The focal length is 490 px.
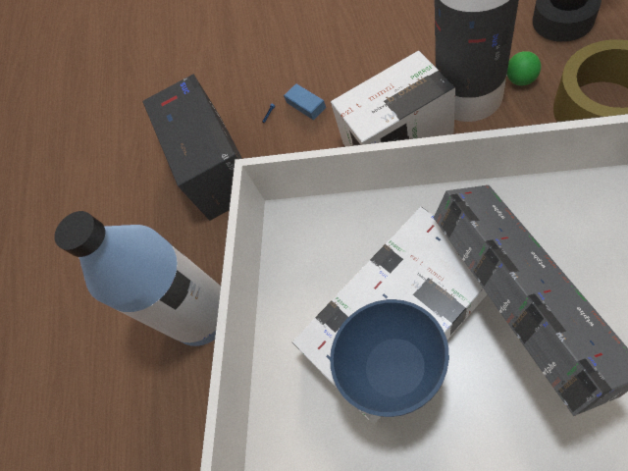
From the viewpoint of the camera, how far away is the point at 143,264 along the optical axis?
0.379m

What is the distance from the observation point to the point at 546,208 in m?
0.478

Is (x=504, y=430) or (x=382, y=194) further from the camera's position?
(x=382, y=194)

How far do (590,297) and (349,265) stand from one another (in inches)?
8.93

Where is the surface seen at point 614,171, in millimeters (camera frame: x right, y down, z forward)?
(304, -65, 478)

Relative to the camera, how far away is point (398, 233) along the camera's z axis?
462 mm

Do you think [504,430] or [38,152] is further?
[38,152]

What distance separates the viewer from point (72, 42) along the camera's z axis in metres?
0.779

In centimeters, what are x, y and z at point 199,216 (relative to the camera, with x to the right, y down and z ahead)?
(-13.4, -2.2, 57.7)

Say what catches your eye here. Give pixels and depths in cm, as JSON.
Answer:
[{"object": "block", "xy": [304, 101], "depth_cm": 59.6}, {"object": "ball", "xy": [523, 68], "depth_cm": 52.3}, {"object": "bowl", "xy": [390, 358], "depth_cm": 40.7}]

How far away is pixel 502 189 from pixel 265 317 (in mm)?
279

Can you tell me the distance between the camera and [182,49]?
713 millimetres

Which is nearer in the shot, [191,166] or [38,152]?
[191,166]

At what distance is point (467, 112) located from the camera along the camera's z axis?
1.751ft

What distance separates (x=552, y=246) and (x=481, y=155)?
0.112m

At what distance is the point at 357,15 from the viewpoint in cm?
66.2

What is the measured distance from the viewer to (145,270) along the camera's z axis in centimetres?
38.0

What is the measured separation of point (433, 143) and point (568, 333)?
20.8cm
